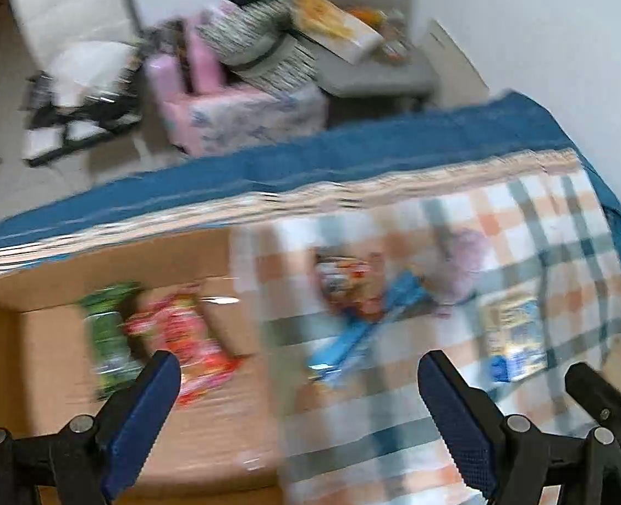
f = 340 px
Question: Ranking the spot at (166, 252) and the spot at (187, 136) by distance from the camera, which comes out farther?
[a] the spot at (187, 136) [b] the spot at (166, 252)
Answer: [a] the spot at (187, 136)

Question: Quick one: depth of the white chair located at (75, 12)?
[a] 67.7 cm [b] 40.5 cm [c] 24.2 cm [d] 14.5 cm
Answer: [a] 67.7 cm

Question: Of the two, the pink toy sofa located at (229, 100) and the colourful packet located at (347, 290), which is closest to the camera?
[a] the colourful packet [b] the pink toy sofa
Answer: [a] the colourful packet

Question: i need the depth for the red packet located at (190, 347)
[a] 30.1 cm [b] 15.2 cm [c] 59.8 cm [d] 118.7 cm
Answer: [a] 30.1 cm

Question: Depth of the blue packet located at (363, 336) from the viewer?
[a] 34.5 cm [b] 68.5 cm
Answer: [a] 34.5 cm

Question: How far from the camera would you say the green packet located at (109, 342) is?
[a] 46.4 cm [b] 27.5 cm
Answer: [b] 27.5 cm

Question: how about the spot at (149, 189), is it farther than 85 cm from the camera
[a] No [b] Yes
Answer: [a] No

